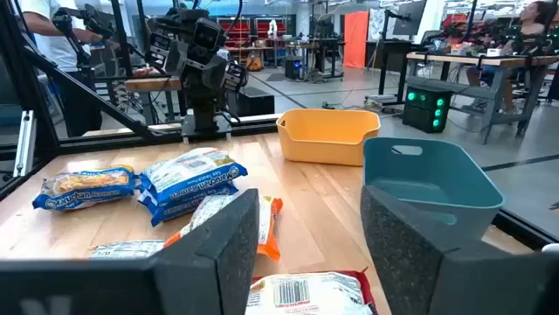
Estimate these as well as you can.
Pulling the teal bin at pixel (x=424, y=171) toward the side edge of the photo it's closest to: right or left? right
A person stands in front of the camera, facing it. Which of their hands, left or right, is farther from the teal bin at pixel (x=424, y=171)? right
